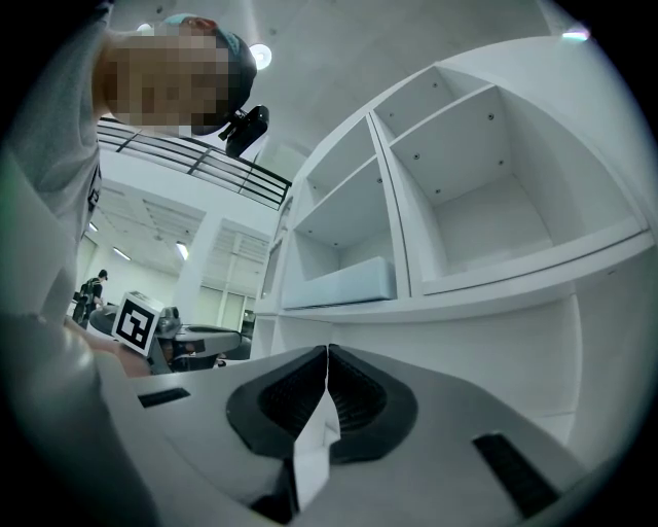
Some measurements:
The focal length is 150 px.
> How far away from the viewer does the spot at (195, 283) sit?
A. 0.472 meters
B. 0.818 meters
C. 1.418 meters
C
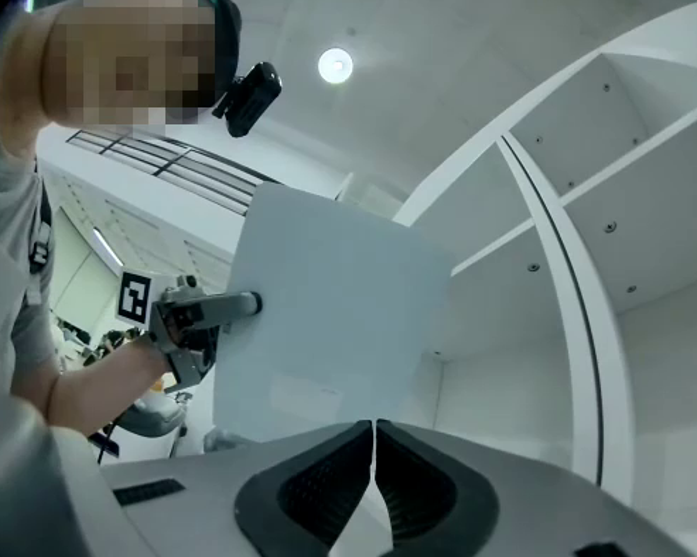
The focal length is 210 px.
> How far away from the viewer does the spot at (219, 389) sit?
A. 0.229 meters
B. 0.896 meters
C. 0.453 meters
A
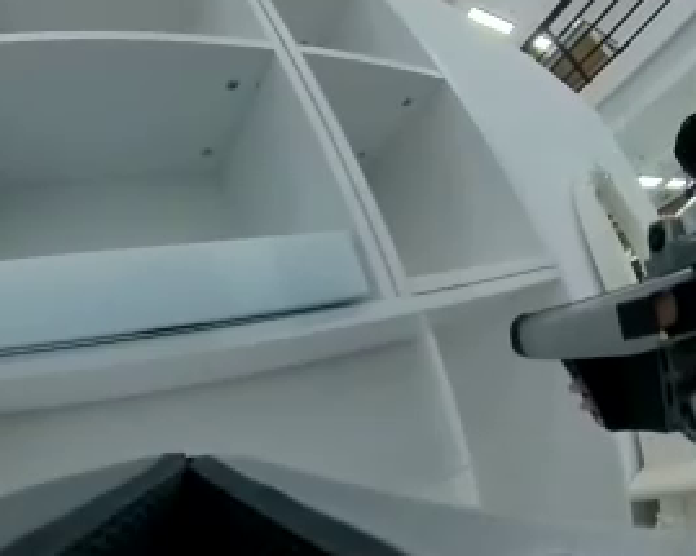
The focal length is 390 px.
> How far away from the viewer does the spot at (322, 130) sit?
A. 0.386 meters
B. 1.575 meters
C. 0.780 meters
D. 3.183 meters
A
